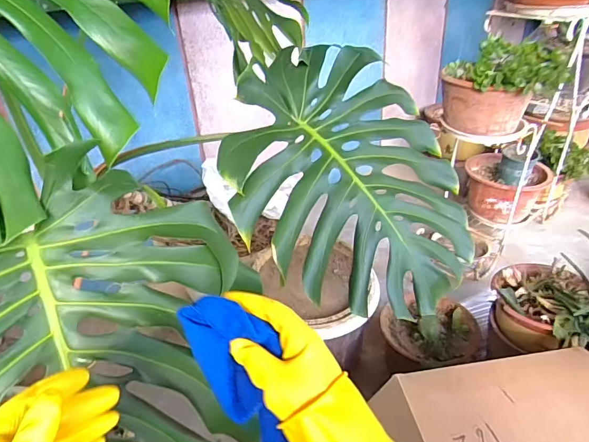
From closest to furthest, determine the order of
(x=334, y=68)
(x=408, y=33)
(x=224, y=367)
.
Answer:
1. (x=224, y=367)
2. (x=334, y=68)
3. (x=408, y=33)

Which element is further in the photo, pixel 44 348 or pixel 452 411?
pixel 452 411

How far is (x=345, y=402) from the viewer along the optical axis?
0.349m

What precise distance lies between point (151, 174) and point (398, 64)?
52.90 inches

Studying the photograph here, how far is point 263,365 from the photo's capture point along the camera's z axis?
35.1 centimetres

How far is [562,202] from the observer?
1885mm

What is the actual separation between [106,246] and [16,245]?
8.7cm

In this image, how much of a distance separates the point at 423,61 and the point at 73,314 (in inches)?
83.35

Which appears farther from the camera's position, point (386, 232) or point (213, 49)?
point (213, 49)

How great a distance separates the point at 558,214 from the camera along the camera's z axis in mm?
1836

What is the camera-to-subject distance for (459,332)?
1.031 m

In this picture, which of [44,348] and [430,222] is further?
[430,222]

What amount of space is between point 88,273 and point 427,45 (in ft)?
6.934

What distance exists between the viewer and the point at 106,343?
46.8cm

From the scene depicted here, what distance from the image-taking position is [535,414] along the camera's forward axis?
25.79 inches

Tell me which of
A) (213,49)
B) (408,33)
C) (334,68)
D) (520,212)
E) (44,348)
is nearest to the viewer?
(44,348)

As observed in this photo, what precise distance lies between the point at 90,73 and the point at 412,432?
677 millimetres

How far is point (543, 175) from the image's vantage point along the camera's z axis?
1.521 metres

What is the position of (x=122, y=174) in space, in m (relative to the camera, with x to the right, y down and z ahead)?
(-0.212, -0.057, 0.523)

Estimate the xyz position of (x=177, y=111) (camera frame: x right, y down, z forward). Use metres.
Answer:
(-0.363, -0.337, 1.312)

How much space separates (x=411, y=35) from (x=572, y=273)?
148.6cm

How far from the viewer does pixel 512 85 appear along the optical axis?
41.31 inches

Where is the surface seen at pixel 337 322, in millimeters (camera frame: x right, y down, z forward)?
(88, 205, 856)
